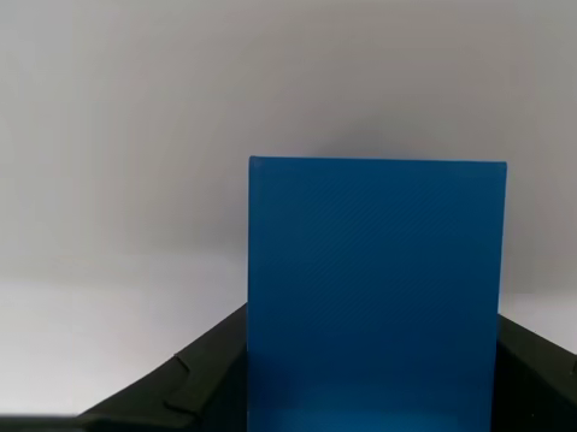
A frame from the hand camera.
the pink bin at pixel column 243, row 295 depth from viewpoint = pink bin not found
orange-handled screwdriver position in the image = not in this picture
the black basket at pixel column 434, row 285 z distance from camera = not in this picture
